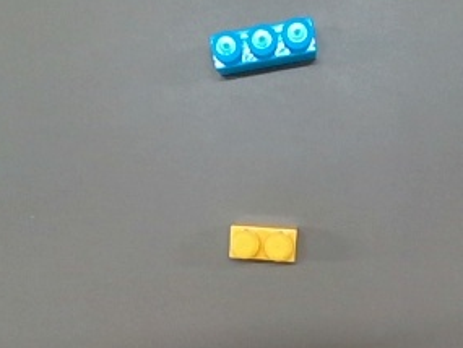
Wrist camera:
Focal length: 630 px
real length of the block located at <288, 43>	93 mm
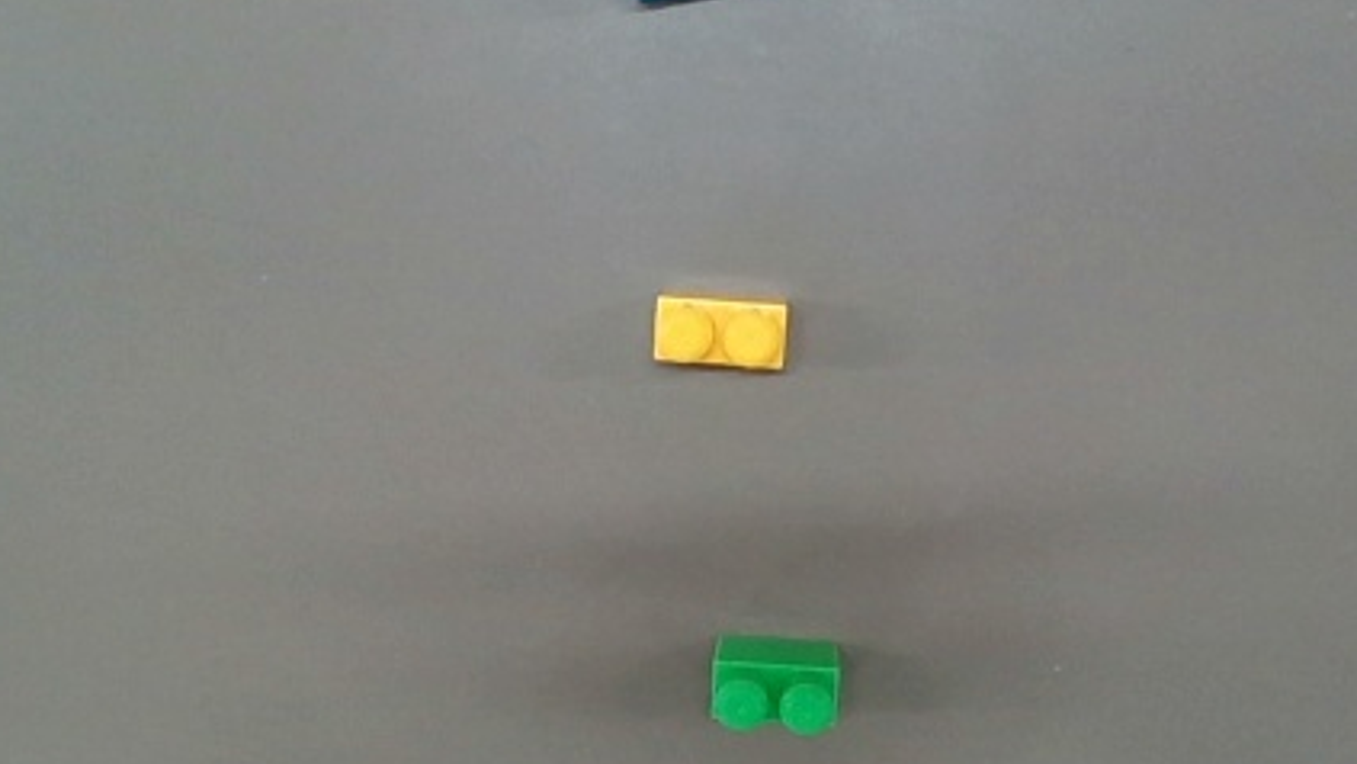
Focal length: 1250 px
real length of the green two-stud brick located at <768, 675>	63 mm
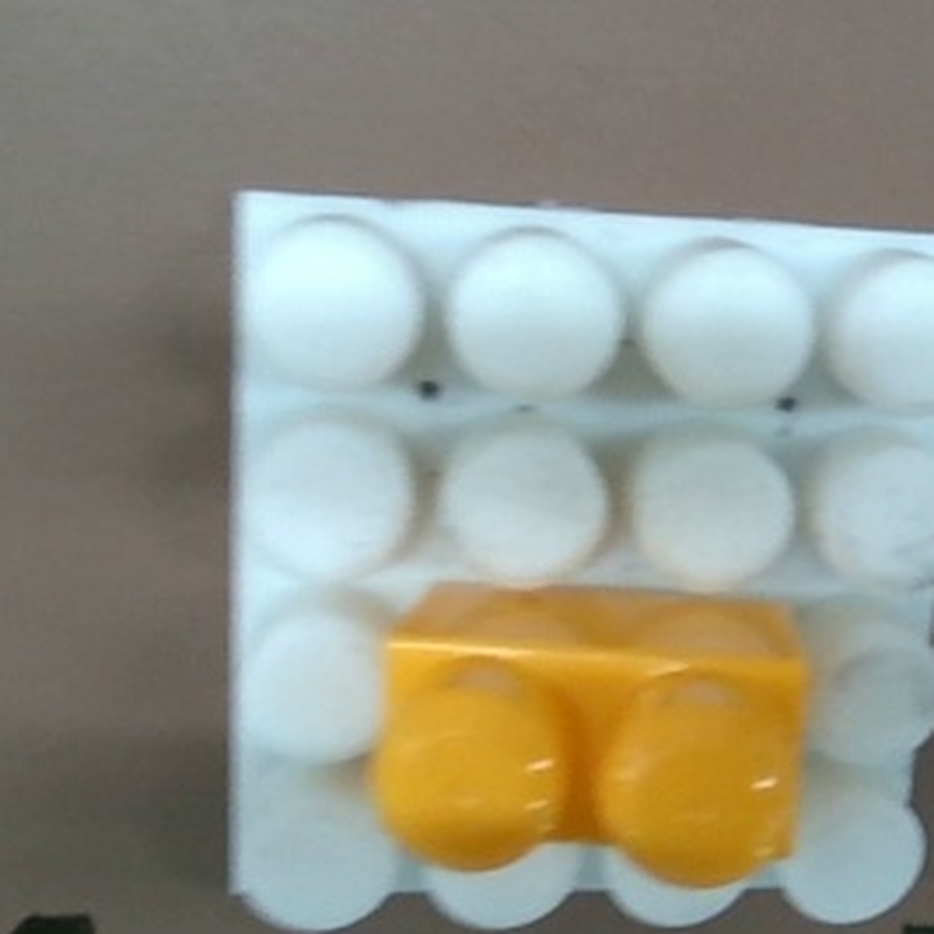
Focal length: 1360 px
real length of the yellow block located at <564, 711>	60 mm
